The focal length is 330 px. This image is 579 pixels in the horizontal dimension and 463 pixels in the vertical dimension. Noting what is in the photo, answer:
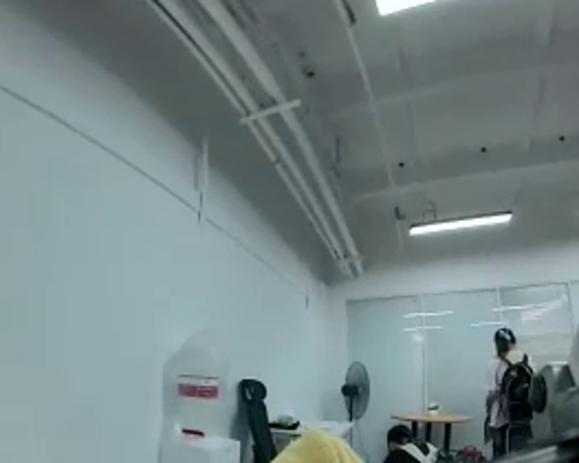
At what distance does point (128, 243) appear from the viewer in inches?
61.32

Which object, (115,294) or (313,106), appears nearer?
(115,294)

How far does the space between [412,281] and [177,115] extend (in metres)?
4.822

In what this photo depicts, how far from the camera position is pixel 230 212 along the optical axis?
2.847 meters

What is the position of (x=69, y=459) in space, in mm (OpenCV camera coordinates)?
(-776, 859, 872)

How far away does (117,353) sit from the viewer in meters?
1.287

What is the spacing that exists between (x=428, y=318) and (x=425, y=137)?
268.7 centimetres

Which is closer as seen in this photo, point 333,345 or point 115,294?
point 115,294

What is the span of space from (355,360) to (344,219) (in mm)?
2589

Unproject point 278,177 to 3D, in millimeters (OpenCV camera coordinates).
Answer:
(-126, -683, 4535)

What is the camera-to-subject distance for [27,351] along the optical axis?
2.812 feet

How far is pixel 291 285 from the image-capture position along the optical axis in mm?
4094

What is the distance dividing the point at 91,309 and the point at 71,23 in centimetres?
163.7

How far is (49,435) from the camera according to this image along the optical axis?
0.829m

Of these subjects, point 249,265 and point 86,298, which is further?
point 249,265

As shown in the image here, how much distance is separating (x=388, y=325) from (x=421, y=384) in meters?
1.079

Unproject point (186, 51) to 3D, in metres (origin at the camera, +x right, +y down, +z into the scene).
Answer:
(-0.784, -1.639, 2.911)

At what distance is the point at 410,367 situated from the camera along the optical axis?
536.6 cm

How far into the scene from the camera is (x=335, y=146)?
4869 mm

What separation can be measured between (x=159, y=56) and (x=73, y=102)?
47.09 inches

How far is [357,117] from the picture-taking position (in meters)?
4.478

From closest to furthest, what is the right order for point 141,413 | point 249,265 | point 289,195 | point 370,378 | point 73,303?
1. point 73,303
2. point 141,413
3. point 249,265
4. point 289,195
5. point 370,378

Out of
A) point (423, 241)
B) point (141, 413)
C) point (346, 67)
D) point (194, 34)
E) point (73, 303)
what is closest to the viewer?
point (73, 303)
